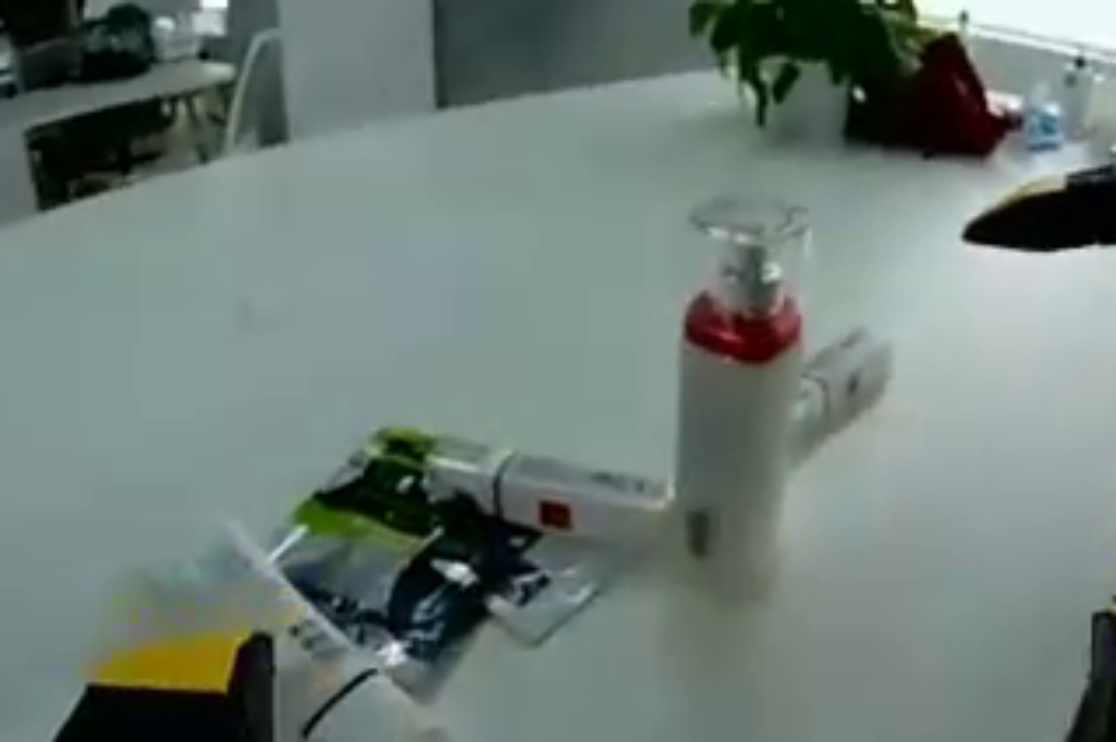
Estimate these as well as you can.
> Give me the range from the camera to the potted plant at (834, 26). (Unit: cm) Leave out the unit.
103.3
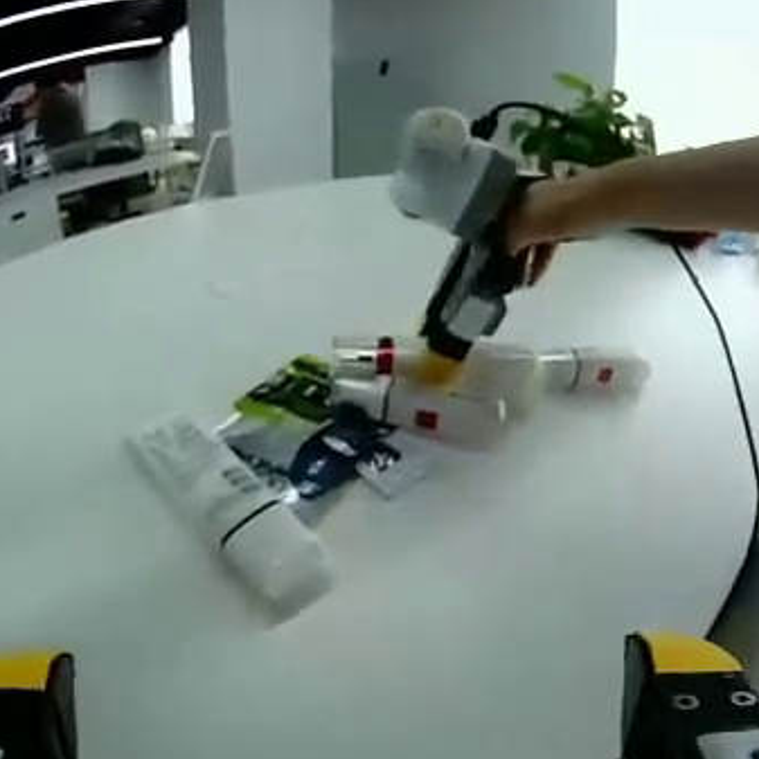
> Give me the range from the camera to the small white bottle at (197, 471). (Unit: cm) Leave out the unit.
27.3
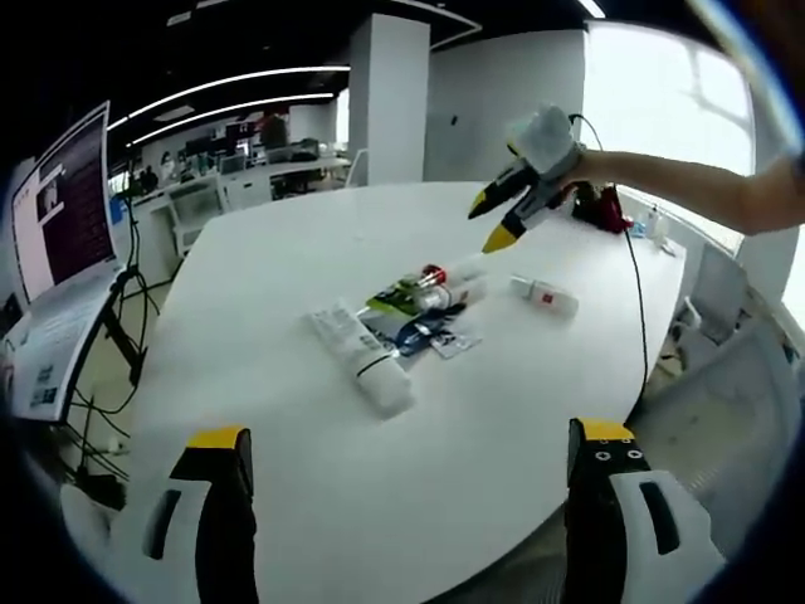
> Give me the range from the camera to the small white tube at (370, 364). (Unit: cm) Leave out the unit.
24.9
